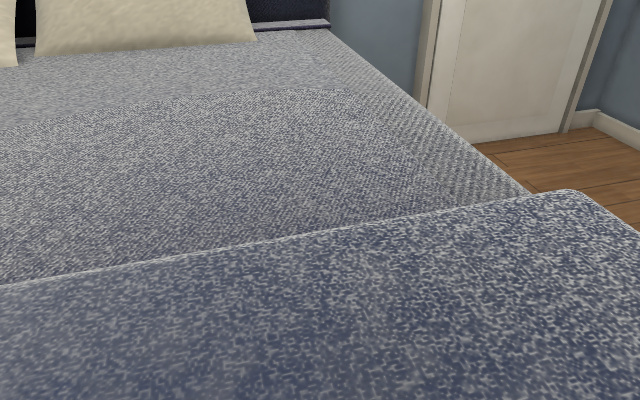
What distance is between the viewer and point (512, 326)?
0.34 m

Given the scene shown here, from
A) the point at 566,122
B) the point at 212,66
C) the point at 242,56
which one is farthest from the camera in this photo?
the point at 566,122

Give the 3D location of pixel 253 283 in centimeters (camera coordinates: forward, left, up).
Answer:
(37.8, 5.9, -7.4)

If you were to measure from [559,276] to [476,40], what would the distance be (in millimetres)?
1777

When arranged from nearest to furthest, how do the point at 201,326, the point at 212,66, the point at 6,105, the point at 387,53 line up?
the point at 201,326
the point at 6,105
the point at 212,66
the point at 387,53

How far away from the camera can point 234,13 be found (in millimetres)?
1256

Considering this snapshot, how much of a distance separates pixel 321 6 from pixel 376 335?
56.94 inches

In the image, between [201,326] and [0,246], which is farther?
[0,246]

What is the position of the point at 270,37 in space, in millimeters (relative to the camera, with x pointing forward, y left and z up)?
(1318, 153, 503)

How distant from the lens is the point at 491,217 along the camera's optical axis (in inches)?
18.00

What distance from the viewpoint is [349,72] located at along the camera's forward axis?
106.5 centimetres

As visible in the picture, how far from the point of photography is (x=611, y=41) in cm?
218.4

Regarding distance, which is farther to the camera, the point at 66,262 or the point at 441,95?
the point at 441,95

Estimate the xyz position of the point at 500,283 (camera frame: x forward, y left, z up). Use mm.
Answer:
(376, -159, -74)

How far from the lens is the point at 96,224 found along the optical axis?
531mm

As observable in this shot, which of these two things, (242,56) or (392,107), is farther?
(242,56)

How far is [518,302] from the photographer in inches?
14.08

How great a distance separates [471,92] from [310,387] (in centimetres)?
200.5

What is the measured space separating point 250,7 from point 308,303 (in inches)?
53.76

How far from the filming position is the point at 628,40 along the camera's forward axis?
217.2 centimetres

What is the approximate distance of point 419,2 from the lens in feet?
5.97

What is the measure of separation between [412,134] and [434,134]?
0.129 ft

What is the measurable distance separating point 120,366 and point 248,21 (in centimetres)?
118.0
